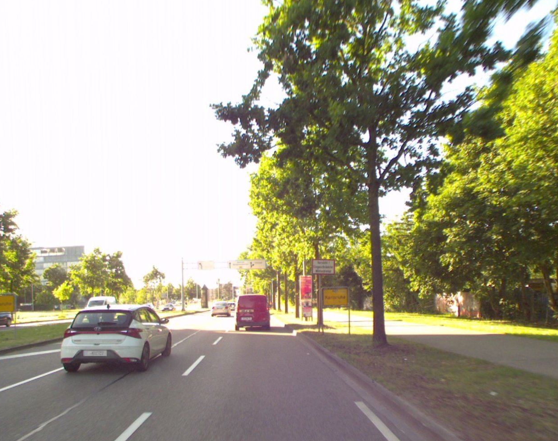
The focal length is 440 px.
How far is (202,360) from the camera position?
10.4m

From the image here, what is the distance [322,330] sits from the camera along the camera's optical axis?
17220 millimetres

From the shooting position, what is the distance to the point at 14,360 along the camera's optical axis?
1038cm

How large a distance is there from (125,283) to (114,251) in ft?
19.0

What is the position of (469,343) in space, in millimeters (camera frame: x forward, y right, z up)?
(11454, 5005, -3252)

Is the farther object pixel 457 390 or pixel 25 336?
pixel 25 336

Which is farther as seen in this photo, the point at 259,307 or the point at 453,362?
the point at 259,307

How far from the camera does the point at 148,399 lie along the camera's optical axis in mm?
6185

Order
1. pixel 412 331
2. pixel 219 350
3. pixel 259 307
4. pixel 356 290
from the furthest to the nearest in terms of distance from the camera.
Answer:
pixel 356 290 → pixel 259 307 → pixel 412 331 → pixel 219 350

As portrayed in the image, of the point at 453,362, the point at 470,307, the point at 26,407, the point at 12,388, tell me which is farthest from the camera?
the point at 470,307

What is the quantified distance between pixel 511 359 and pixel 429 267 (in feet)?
64.6

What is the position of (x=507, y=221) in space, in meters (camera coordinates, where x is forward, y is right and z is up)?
(19.77, 9.83, -0.19)

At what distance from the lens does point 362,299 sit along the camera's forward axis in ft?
176

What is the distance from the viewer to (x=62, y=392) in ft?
22.0

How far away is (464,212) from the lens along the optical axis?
20848 mm

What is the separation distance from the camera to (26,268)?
4102 centimetres

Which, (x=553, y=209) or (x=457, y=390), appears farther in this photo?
(x=553, y=209)

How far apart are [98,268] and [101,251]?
8.71 feet

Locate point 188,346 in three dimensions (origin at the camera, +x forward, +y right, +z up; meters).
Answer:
(13.61, -3.00, -4.07)

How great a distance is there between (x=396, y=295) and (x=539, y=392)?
39494 mm

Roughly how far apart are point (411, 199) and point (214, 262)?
1691 inches

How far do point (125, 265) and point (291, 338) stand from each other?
202ft

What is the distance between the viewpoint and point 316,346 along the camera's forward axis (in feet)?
40.4
